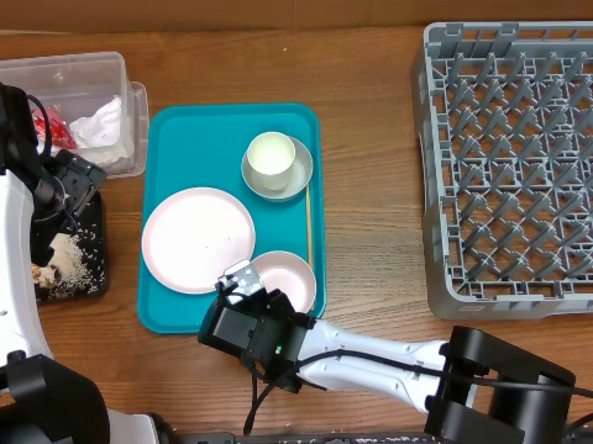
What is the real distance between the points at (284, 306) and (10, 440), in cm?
41.1
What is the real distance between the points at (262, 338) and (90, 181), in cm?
28.2
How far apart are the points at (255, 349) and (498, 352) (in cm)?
29.4
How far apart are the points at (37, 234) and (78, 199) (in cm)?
6.2
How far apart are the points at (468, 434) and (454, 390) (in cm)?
4.4
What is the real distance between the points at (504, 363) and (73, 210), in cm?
51.1
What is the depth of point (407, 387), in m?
0.481
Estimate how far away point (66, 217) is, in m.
0.672
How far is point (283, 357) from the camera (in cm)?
61.2
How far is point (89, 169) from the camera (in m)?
0.708
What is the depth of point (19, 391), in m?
0.394
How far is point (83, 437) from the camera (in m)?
0.434
